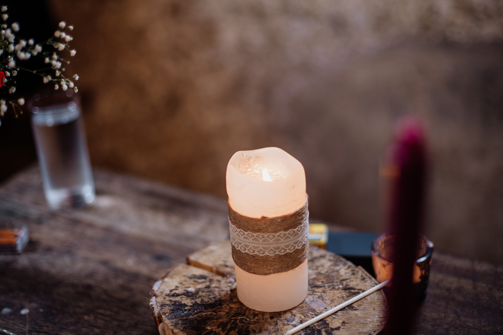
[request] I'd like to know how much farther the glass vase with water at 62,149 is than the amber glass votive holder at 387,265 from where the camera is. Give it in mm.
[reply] 194 millimeters
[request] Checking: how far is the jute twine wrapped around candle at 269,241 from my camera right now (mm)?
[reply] 524 millimeters
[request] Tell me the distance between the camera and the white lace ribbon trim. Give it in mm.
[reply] 524 millimeters
